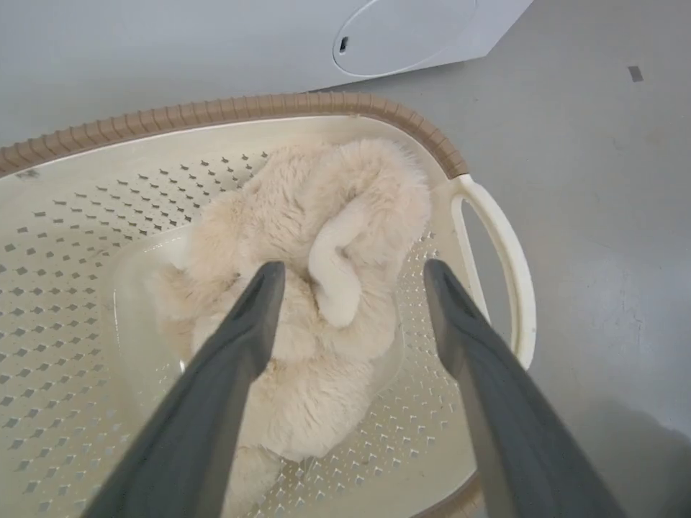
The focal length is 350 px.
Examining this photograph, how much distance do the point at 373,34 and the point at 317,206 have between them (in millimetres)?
160

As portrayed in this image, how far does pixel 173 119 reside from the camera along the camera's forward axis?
0.183 m

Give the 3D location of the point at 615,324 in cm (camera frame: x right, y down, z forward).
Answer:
(28.9, 7.1, 36.1)

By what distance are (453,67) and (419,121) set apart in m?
0.224

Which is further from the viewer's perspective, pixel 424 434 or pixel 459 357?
pixel 424 434

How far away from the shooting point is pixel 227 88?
0.909ft

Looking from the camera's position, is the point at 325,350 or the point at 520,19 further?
the point at 520,19

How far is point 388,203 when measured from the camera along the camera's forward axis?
165 mm

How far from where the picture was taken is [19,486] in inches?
7.75

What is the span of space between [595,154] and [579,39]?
0.142m

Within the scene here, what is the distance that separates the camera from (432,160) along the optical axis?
0.201 metres

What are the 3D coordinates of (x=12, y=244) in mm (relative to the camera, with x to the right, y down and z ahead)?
(-203, -9, 216)

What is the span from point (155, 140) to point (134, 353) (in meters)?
0.200

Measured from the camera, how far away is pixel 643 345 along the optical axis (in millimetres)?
361

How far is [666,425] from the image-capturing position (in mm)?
353

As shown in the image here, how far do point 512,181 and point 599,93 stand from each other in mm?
165

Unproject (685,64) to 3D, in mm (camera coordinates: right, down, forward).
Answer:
(434, -249, 403)

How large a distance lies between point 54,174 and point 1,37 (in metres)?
0.073

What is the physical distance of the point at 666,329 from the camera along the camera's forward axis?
0.365 m

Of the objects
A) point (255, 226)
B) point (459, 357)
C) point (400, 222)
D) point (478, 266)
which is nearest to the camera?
point (459, 357)

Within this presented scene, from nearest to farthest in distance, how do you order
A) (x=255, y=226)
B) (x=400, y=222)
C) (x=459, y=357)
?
(x=459, y=357)
(x=400, y=222)
(x=255, y=226)

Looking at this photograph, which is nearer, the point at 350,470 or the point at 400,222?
the point at 400,222

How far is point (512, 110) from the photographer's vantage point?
1.212 ft
